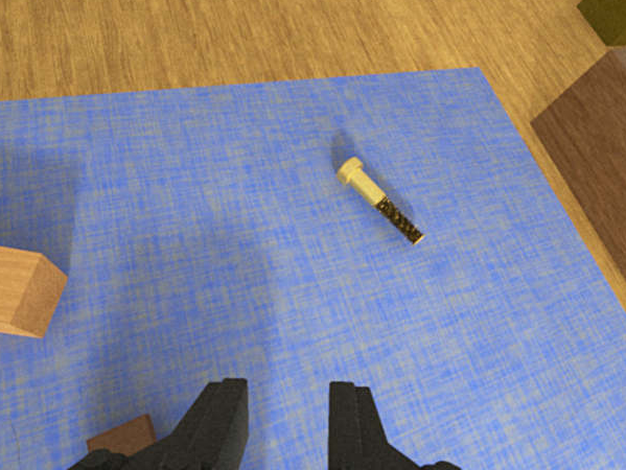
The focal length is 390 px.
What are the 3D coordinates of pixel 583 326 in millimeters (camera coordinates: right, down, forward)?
(241, 81, 338)

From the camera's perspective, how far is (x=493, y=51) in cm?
179.7

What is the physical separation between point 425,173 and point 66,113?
0.311m

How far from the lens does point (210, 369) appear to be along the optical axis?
0.841ft

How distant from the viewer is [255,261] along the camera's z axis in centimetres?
29.3

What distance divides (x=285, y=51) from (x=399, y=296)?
140.7cm

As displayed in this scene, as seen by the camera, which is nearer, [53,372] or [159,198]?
[53,372]

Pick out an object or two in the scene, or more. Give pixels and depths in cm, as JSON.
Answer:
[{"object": "bolt", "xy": [376, 197], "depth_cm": 32.0}, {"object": "block", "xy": [125, 437], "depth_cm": 21.3}]

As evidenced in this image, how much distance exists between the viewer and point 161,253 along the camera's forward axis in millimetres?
280

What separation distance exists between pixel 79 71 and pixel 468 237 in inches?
53.44

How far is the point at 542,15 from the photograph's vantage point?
203.2cm

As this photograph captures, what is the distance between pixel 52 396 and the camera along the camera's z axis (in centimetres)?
23.1

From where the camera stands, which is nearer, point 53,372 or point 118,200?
point 53,372

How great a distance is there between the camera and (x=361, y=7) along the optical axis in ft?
5.576

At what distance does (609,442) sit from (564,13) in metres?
2.545

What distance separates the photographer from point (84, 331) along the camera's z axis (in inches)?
9.80

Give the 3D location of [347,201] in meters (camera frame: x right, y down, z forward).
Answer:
(0.030, -0.030, 0.335)

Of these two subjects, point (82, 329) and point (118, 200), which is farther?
point (118, 200)
